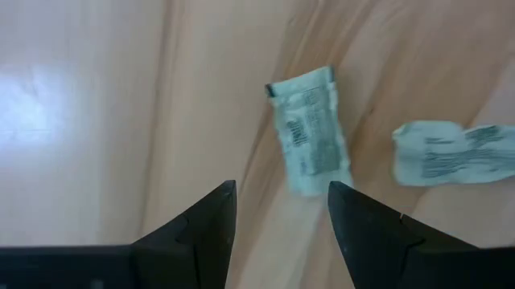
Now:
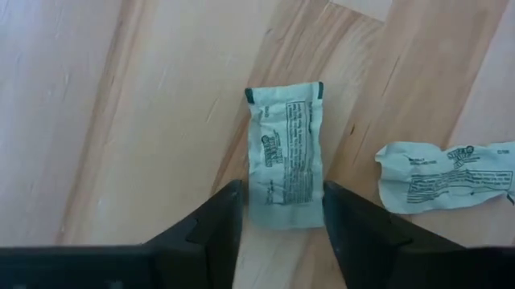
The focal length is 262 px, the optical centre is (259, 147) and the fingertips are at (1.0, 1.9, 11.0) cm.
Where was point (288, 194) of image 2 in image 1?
[317, 166]
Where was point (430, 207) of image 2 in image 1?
[446, 181]
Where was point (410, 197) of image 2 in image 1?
[426, 171]
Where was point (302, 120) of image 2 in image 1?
[319, 103]
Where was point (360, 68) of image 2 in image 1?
[382, 50]
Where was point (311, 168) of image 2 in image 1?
[334, 142]
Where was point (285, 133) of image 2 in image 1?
[306, 117]
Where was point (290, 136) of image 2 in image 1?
[312, 118]
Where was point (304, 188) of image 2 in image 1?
[331, 159]
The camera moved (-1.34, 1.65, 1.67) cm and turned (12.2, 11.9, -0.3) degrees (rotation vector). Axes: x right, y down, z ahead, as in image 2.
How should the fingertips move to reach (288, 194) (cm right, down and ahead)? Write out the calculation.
Same point in image 1: (317, 166)
Lens distortion: small
Without the rotation = (317, 166) rotated by (-12.2, -11.9, 0.3) degrees = (262, 223)
Parallax in y = 223 - 194 = 29 px
Pixels from centre = 223 - 147 = 76 px
Depth = (focal length × move down - pixels from centre × move ahead) / parallax = (262 × 1.65 - 76 × 1.67) / 29 = (432.3 - 126.92) / 29 = 305.38 / 29 = 10.5 cm
Right of the camera = (x - centre x) × depth / focal length = (288 - 259) × 10.5 / 262 = 1.2 cm
Down from the camera = (y - centre y) × depth / focal length = (194 - 147) × 10.5 / 262 = 1.9 cm
From the fingertips = (right, down, depth) - fingertips = (1.2, 1.9, 10.5) - (1.0, 1.9, 11.0) = (0.2, 0.0, -0.5) cm
Between the fingers? yes
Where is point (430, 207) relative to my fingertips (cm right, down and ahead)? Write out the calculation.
Same point in image 1: (446, 181)
Lens distortion: small
Without the rotation = (446, 181) rotated by (-12.2, -11.9, 0.3) degrees = (380, 234)
Parallax in x = 380 - 430 = -50 px
Pixels from centre = 380 - 259 = 121 px
Depth = (focal length × move right - pixels from centre × move ahead) / parallax = (262 × (-1.34) - 121 × 1.67) / (-50) = (-351.08 - 202.07) / (-50) = -553.15 / (-50) = 11.1 cm
Right of the camera = (x - centre x) × depth / focal length = (430 - 259) × 11.1 / 262 = 7.2 cm
Down from the camera = (y - centre y) × depth / focal length = (207 - 147) × 11.1 / 262 = 2.5 cm
From the fingertips = (right, down, depth) - fingertips = (7.2, 2.5, 11.1) - (1.0, 1.9, 11.0) = (6.2, 0.6, 0.1) cm
Between the fingers? no
